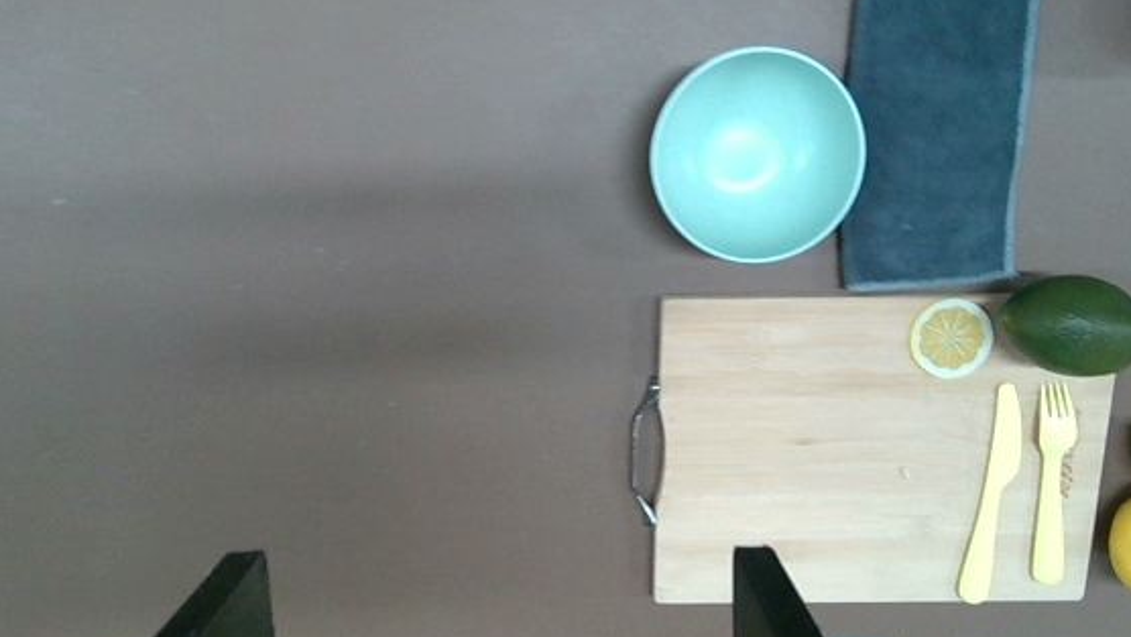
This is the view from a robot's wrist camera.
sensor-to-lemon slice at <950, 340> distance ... 55.2 cm.
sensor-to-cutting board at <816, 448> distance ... 57.0 cm.
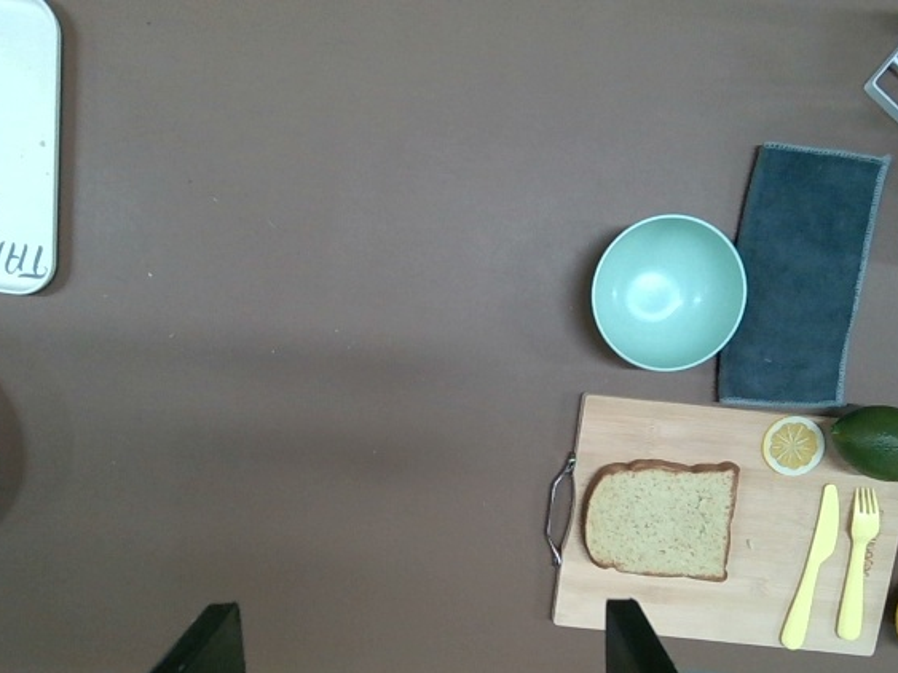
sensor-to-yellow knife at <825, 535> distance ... 60.0 cm.
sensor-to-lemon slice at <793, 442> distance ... 58.6 cm.
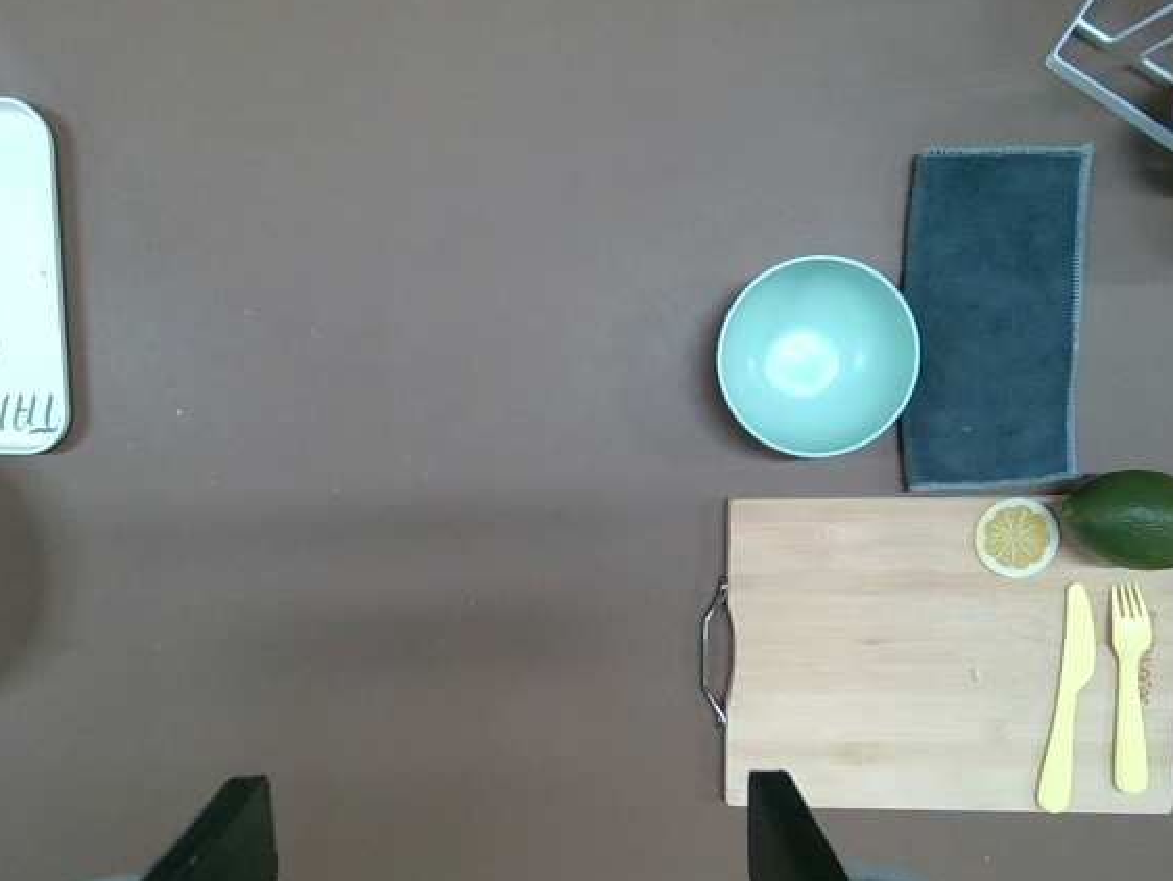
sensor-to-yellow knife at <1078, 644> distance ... 58.3 cm.
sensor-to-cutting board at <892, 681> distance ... 59.6 cm.
